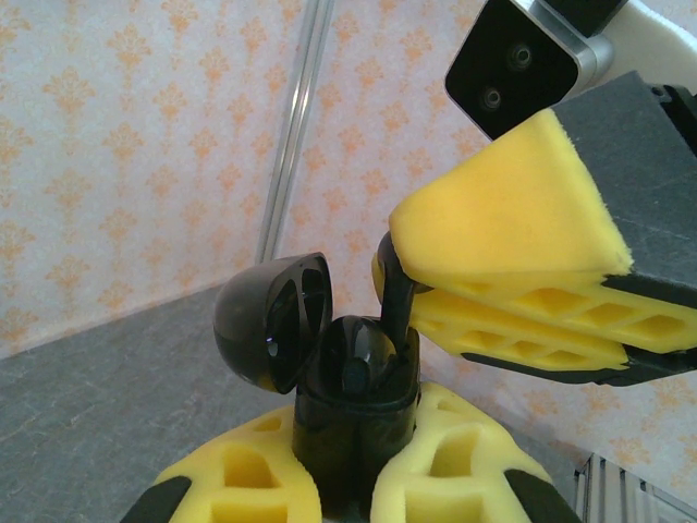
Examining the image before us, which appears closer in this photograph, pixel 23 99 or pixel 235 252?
pixel 23 99

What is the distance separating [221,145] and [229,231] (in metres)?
0.18

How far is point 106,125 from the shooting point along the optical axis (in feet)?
1.86

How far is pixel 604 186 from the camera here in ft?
0.24

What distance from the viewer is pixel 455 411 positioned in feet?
0.26

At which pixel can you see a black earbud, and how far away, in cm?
[394,300], 8.4 cm

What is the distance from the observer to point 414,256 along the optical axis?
0.08 metres

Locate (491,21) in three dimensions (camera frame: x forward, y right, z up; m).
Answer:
(0.142, 0.050, 0.081)

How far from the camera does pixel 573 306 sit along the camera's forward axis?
82 millimetres

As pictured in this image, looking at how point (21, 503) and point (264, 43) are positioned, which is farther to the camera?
point (264, 43)

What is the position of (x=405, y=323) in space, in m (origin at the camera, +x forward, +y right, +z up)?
(0.085, 0.012, -0.012)

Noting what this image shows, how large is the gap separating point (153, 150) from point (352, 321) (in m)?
0.66

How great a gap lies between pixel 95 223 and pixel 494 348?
64.6 cm

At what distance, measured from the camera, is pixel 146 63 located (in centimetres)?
57.7

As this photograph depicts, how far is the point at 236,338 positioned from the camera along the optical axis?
65 mm

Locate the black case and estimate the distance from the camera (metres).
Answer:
[354, 418], 0.062 metres

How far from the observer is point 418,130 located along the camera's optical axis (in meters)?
0.75

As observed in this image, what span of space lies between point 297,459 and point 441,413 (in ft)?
0.09

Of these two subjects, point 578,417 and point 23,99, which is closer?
point 23,99
